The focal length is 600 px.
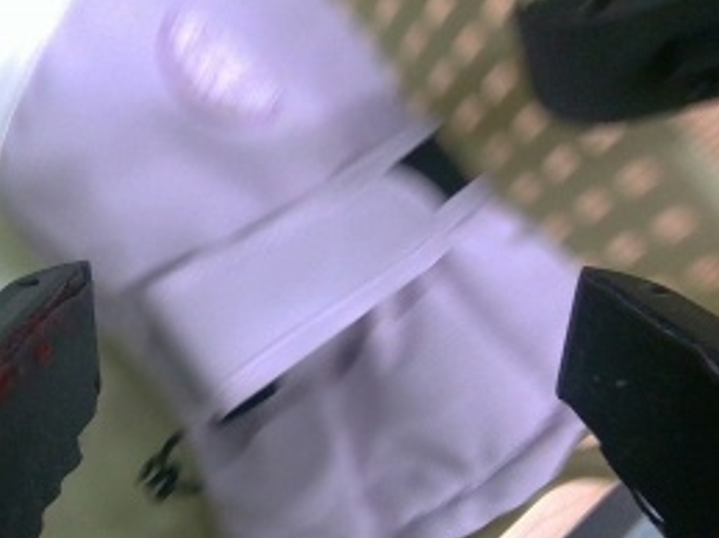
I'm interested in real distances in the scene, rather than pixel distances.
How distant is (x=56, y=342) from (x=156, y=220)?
0.052 meters

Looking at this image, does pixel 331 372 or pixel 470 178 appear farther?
pixel 470 178

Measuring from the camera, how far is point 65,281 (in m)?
0.080

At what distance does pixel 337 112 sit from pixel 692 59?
81 millimetres

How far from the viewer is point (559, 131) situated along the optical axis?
0.179 m

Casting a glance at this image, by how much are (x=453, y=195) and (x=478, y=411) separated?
0.173 feet

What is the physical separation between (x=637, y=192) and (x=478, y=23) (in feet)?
0.215

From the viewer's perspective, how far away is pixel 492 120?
0.193 metres

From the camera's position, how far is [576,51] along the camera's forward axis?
90 millimetres

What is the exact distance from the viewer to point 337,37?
162 mm

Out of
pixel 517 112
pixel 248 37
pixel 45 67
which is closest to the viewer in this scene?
pixel 45 67

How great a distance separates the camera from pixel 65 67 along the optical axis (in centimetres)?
12.2

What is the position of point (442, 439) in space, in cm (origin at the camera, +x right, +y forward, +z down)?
(1.8, 13.4, 3.7)

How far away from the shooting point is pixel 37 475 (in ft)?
0.227

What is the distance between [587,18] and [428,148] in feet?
0.237

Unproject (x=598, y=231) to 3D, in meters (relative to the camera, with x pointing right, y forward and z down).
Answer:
(0.067, 0.183, -0.011)

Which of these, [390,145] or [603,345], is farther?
[390,145]

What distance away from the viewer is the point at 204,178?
12.9cm

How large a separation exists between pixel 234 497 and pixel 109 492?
4.3 cm

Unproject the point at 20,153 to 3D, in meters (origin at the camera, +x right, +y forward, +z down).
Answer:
(-0.072, 0.120, -0.025)

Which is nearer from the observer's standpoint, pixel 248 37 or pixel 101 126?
pixel 101 126

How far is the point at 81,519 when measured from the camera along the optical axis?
0.140m

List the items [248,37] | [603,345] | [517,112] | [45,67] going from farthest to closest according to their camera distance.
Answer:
[517,112] → [248,37] → [45,67] → [603,345]
